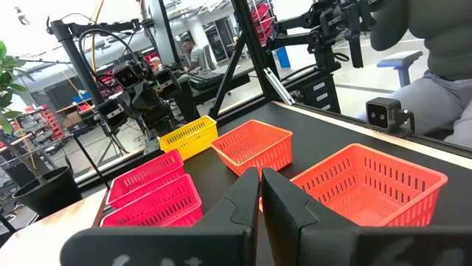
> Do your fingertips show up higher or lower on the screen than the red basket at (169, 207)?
In the photo, the fingertips appear higher than the red basket at (169, 207).
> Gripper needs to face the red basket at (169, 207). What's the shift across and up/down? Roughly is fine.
You'd go 14 centimeters left and 22 centimeters down.
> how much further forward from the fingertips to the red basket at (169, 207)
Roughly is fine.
It's 27 centimeters.
